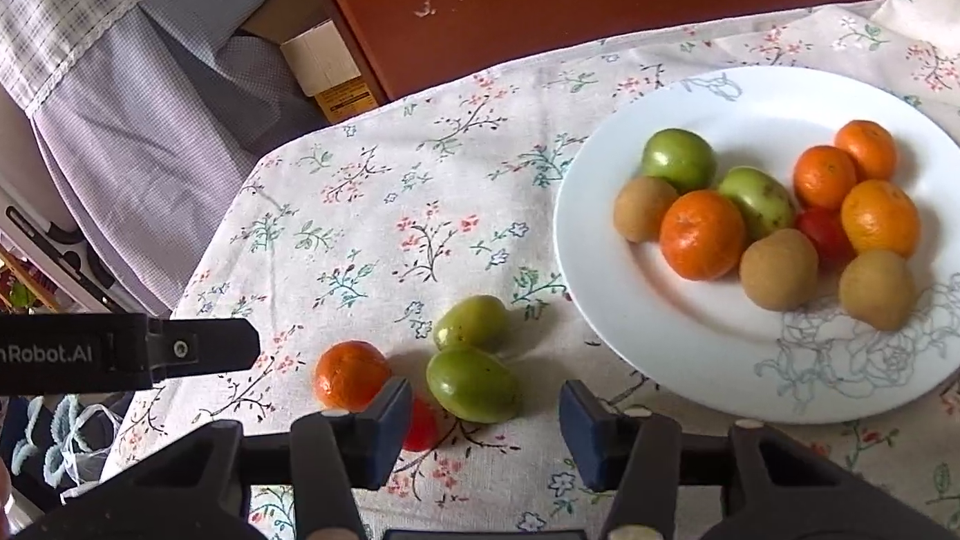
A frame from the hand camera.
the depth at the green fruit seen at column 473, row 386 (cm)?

17.5 cm

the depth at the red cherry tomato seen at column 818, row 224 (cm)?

16.3 cm

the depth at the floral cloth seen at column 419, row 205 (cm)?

29.6 cm

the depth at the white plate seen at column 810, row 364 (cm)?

14.3 cm

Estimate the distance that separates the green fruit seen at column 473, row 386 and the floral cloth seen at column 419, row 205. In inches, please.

5.8 in

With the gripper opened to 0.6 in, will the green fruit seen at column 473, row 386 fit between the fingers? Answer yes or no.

No

